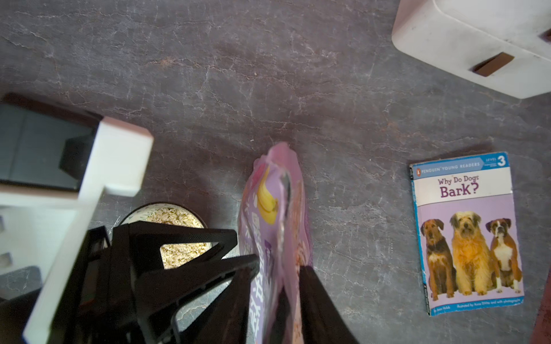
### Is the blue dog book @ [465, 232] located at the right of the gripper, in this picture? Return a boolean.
true

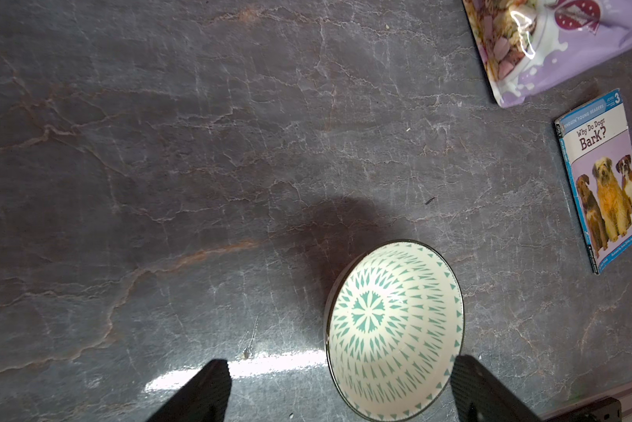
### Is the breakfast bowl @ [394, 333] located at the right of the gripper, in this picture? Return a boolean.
true

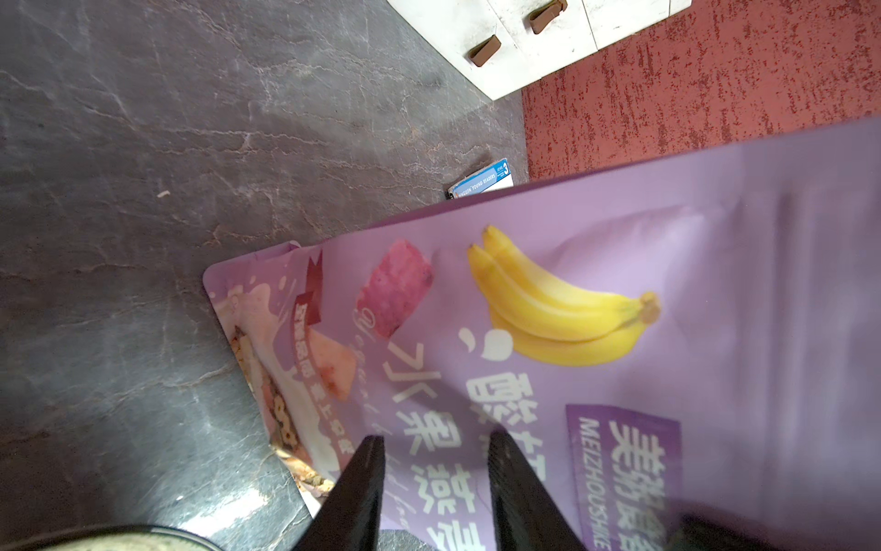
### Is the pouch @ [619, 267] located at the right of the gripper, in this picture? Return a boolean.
true

